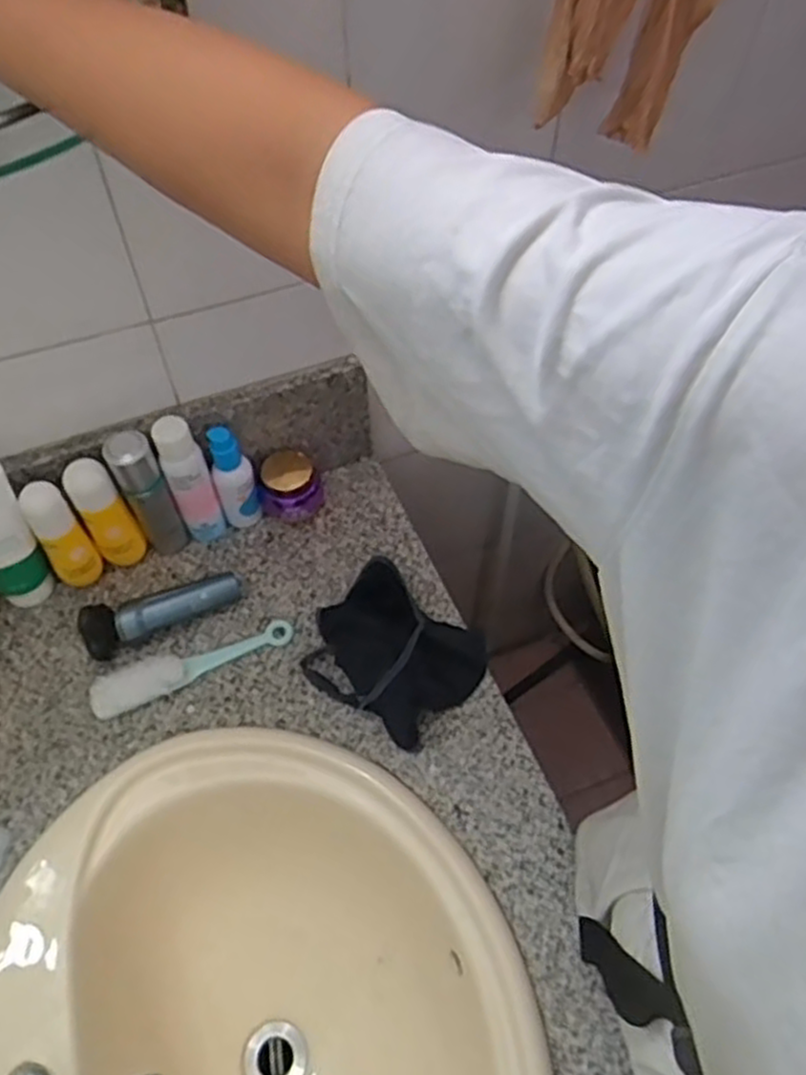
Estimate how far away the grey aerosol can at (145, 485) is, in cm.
79.9
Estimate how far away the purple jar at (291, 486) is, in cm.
85.3
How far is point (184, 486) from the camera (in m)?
0.788
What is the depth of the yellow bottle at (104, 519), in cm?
79.1
